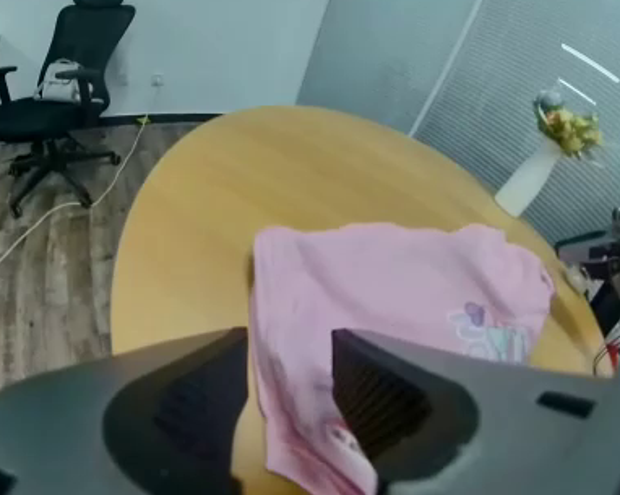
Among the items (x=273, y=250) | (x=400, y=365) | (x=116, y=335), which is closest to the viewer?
(x=400, y=365)

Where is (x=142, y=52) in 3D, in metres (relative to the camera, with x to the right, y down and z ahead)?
(-1.110, -1.246, 1.082)

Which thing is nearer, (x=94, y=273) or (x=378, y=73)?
(x=94, y=273)

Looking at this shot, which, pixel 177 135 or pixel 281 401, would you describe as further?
pixel 177 135

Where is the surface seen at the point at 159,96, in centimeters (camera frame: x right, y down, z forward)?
(-110.3, -107.6, 138.6)

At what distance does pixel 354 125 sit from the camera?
0.592 m

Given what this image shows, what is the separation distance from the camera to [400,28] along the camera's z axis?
39.76 inches

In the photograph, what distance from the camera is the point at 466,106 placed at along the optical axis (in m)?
0.951

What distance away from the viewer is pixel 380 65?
1.193m

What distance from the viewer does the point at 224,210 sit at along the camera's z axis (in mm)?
242

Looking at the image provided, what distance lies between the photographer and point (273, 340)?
0.528 feet

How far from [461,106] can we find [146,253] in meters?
1.367

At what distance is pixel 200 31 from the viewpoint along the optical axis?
45.07 inches

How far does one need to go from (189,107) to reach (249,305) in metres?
1.985

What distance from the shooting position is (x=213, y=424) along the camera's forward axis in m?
0.077

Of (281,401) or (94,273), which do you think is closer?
(281,401)

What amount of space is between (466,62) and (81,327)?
196.5 centimetres

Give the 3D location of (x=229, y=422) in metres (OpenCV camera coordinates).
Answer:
(-0.032, 0.073, 0.089)

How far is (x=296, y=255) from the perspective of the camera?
0.198 meters

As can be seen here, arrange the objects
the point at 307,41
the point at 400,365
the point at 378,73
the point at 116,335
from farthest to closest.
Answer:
the point at 307,41
the point at 378,73
the point at 116,335
the point at 400,365

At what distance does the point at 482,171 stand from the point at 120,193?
1835mm

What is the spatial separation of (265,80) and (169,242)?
6.412 ft

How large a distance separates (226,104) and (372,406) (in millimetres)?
2106
